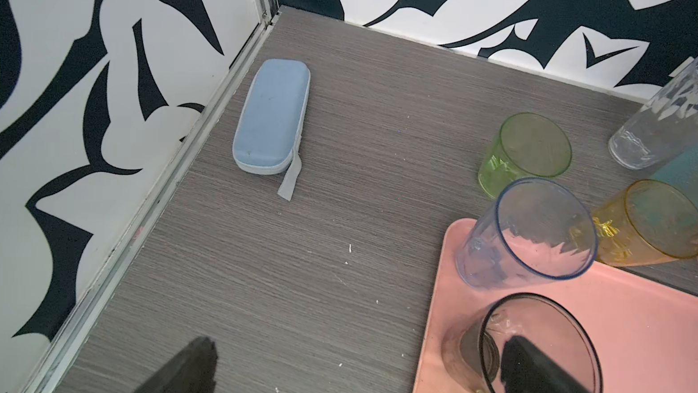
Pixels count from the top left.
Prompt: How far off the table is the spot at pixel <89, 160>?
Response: 5.5 centimetres.

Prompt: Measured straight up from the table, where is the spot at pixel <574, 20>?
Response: 7.1 centimetres.

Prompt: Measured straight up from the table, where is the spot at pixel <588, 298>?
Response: 0.0 centimetres.

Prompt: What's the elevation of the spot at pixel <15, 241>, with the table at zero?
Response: 6.2 centimetres.

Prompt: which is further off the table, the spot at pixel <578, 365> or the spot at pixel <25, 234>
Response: The spot at pixel <578, 365>.

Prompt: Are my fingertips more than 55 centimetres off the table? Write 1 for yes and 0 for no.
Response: 0.

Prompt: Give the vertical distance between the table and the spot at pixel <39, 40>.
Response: 16.8 centimetres.

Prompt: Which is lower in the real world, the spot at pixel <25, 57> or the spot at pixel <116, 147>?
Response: The spot at pixel <116, 147>.

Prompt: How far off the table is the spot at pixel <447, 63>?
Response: 0.0 centimetres.

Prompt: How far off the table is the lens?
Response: 37.2 centimetres.

